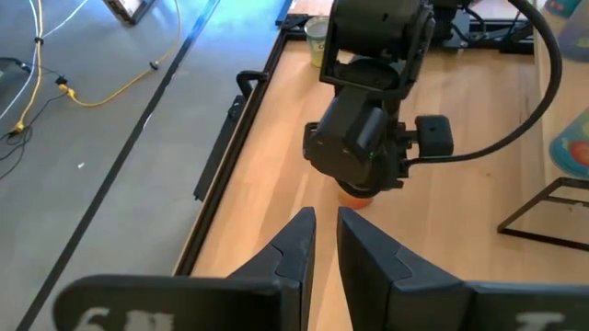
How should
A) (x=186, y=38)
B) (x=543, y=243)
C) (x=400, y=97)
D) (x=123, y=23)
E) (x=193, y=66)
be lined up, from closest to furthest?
1. (x=400, y=97)
2. (x=543, y=243)
3. (x=193, y=66)
4. (x=186, y=38)
5. (x=123, y=23)

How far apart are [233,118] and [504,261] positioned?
92.6 centimetres

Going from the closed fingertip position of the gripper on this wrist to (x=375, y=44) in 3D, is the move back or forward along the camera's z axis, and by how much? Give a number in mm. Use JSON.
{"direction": "forward", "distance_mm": 136}

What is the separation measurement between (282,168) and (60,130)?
2.163 metres

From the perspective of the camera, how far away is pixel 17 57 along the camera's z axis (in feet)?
8.381

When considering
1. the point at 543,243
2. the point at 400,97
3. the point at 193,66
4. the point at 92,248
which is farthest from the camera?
the point at 193,66

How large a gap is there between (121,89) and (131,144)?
55.6cm

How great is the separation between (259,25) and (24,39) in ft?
7.362

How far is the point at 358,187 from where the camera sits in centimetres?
33.8

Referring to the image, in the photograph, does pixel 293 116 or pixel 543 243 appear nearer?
pixel 543 243

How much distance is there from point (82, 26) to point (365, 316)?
3480 millimetres

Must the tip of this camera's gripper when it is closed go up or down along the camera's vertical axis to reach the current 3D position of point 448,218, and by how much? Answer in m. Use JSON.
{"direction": "down", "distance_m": 0.064}

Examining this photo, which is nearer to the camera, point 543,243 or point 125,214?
point 543,243

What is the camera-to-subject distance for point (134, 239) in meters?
1.517

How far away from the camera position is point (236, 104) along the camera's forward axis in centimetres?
115.7

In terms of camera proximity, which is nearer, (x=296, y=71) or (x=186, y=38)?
(x=296, y=71)

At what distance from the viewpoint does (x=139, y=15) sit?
2549mm

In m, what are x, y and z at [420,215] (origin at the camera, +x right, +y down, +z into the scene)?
(0.211, 0.080, 0.510)

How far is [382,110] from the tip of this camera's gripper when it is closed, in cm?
19.1

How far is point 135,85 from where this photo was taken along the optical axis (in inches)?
83.36

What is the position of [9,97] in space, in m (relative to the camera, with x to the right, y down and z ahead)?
(-2.253, -0.557, 2.312)

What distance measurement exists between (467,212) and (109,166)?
1926mm

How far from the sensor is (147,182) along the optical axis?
1678 millimetres

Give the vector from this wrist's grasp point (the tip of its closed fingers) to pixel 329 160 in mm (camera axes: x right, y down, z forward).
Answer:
(20, -27, 168)

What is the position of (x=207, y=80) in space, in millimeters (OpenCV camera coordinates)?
(-604, -596, 2002)

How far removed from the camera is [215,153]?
1068 mm

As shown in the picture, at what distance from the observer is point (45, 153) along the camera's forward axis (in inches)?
76.70
